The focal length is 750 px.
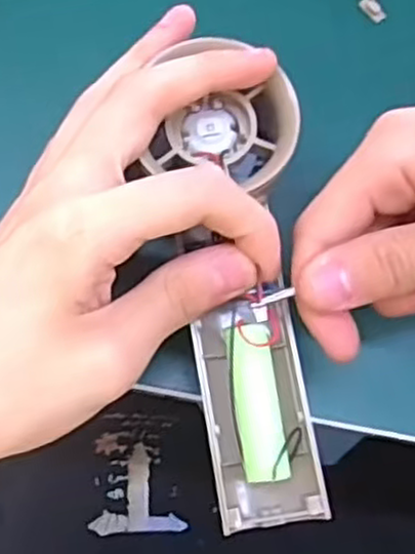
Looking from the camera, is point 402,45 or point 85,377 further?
point 402,45

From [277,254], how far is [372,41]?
132 mm

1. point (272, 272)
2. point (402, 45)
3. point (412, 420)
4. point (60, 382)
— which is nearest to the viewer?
point (60, 382)

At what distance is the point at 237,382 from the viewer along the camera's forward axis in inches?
9.98

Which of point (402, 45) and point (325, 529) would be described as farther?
point (325, 529)

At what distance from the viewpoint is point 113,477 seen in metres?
0.45

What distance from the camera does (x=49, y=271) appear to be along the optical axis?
22.0 centimetres

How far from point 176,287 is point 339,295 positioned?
0.05 meters

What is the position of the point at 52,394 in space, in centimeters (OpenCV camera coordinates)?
(-4.6, 3.5, 22.3)

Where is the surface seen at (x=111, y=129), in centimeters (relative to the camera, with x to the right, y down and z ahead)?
(-3.1, -4.7, 23.3)

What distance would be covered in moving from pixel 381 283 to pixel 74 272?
0.310 ft

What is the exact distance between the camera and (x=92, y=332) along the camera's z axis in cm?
22.5

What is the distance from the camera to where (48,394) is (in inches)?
8.78

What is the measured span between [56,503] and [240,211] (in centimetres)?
28.2

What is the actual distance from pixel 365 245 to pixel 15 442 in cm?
12.3

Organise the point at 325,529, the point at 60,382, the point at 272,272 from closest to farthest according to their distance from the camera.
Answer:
the point at 60,382, the point at 272,272, the point at 325,529

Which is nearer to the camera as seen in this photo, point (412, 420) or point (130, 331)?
point (130, 331)

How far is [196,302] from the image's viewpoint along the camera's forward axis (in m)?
0.24

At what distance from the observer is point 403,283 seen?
23.5 centimetres

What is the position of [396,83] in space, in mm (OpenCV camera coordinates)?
(80, -83, 322)

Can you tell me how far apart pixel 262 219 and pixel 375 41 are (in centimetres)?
12.8

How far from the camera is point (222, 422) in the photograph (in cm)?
25.3

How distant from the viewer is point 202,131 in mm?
259
